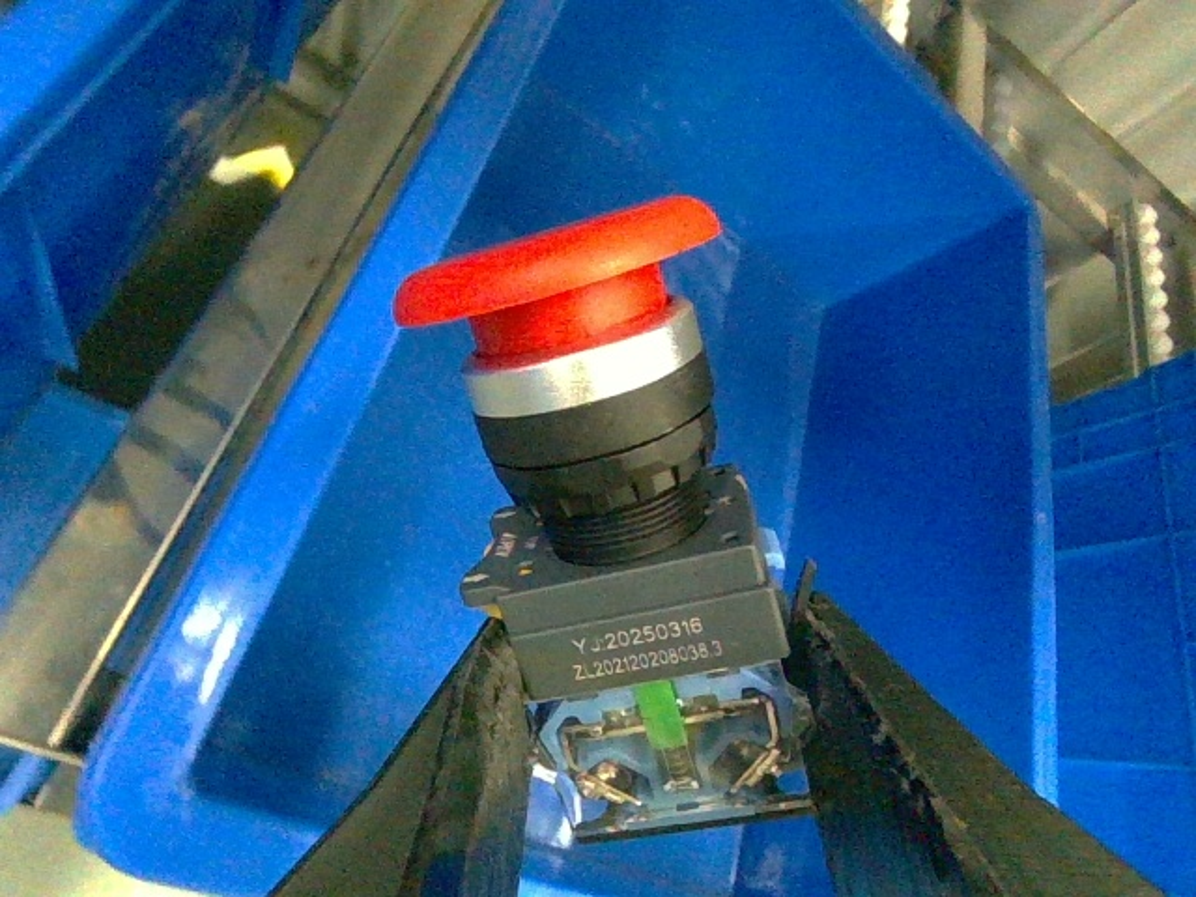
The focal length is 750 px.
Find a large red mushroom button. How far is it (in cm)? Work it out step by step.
Location: (561, 281)
Edge pixels: (546, 230), (580, 349)
Apparent span = √((580 - 546)² + (349 - 230)²) = 124 px
Physical span ≈ 1.3 cm
Depth = focal length × physical span / apparent span = 750 × 1.3 / 124 = 7.9 cm
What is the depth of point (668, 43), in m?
0.44
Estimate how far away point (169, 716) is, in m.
0.15
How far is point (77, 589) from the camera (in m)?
0.26
